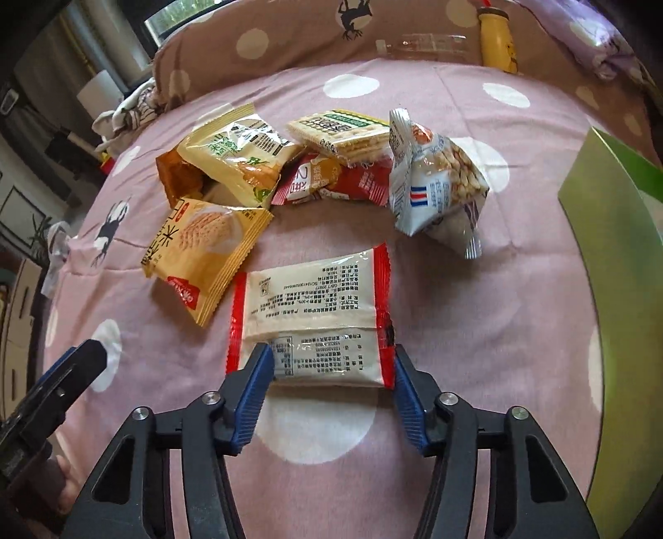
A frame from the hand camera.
Does the camera see pixel (428, 171) from a shorter distance than pixel (393, 302)? (yes/no)
yes
Work out how far the red-edged packet at (315, 315) is from the camera's viewpoint. Roughly is fine. Use a full sentence.
Judging by eye, the red-edged packet at (315, 315) is 5 inches from the camera.
Next: pixel (417, 387) or pixel (154, 341), which is closer to the camera? Use a full sentence.
When pixel (417, 387) and pixel (154, 341) are compared by distance to the camera, the closer is pixel (417, 387).
Pixel (343, 111) vs pixel (423, 156), which is nearer the lens? Use a full sentence.
Of pixel (343, 111) and pixel (423, 156), the camera is closer to pixel (423, 156).
